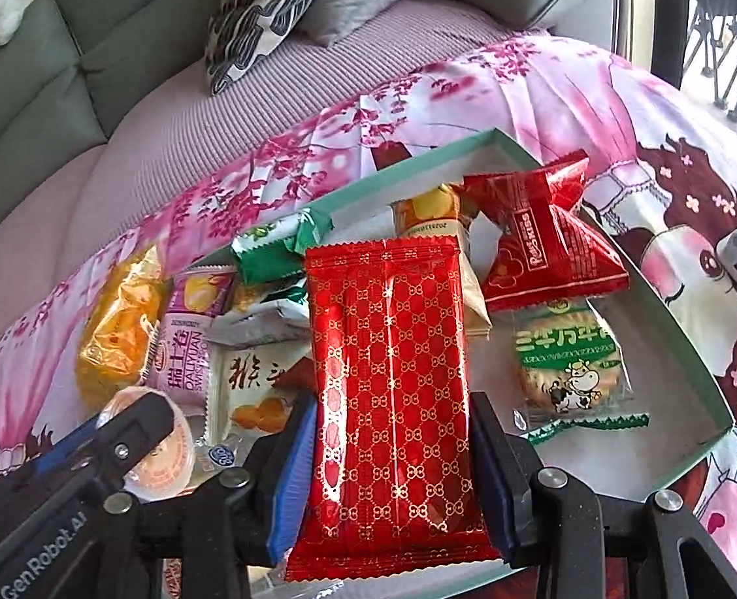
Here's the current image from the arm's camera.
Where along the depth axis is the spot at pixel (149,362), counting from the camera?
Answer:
Looks like 21.6 cm.
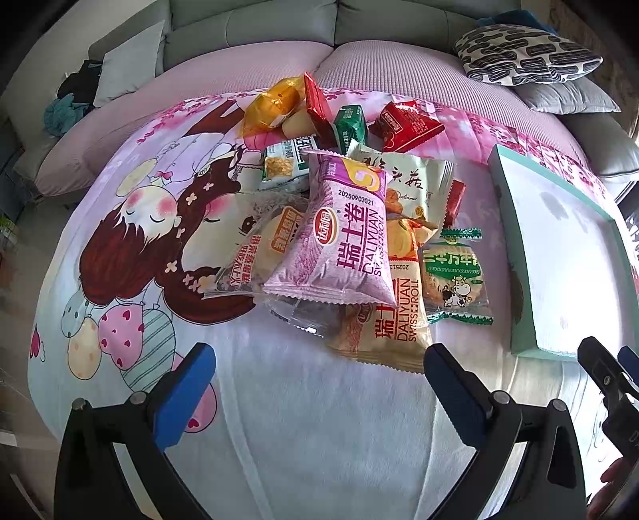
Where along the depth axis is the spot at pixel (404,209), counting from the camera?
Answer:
Looks like 16.3 cm.
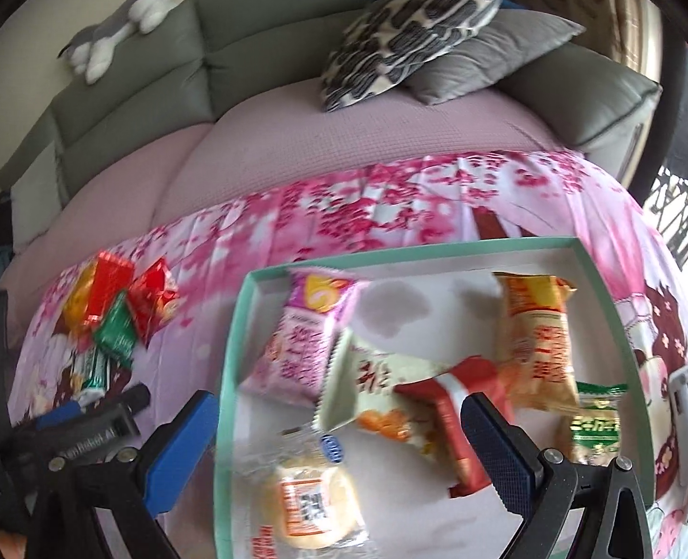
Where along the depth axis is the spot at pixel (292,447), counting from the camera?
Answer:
Looks like 14.1 cm.
